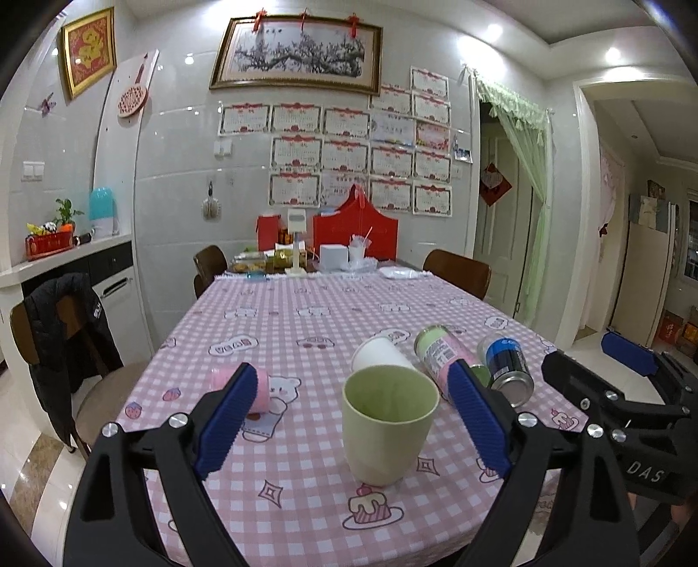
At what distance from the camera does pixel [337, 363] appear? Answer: 0.422 m.
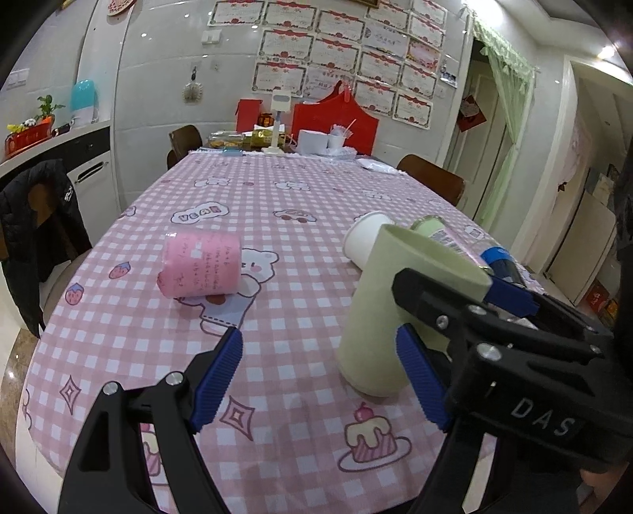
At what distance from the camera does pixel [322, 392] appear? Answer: 0.160 m.
